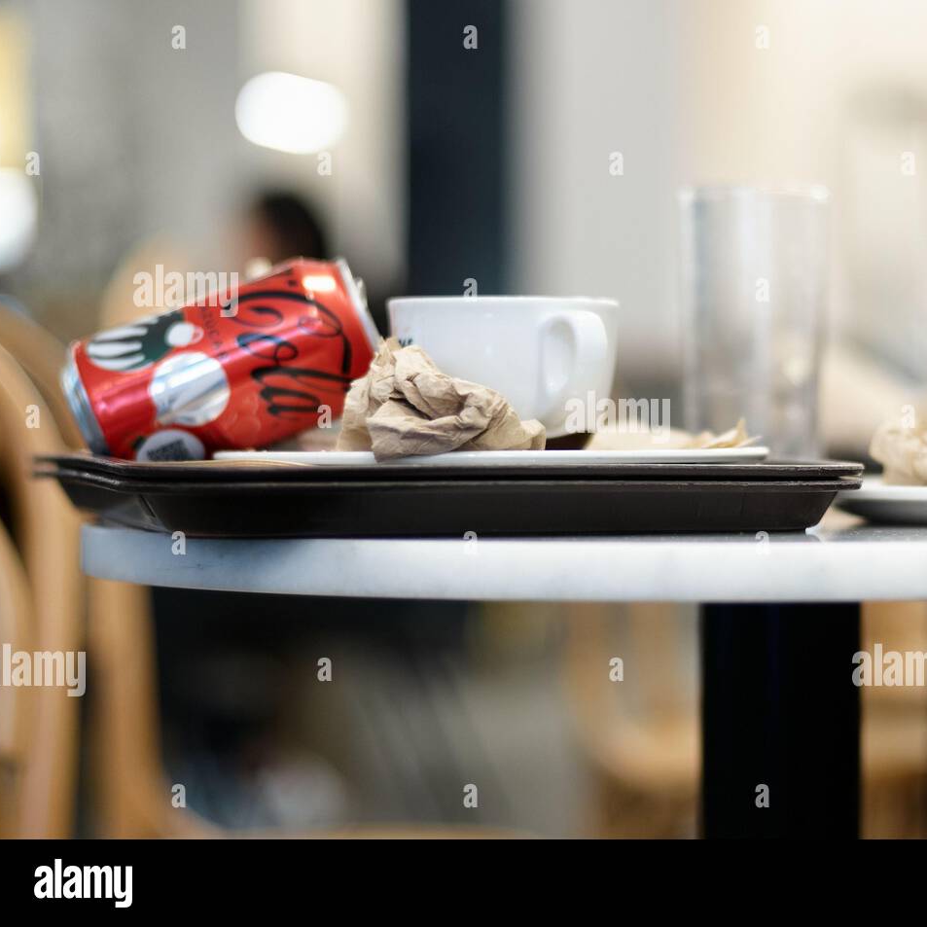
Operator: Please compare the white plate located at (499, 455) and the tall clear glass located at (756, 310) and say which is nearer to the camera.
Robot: the white plate
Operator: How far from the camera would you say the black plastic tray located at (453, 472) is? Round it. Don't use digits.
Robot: sixty-four centimetres
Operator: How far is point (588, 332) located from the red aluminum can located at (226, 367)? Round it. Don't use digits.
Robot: fourteen centimetres
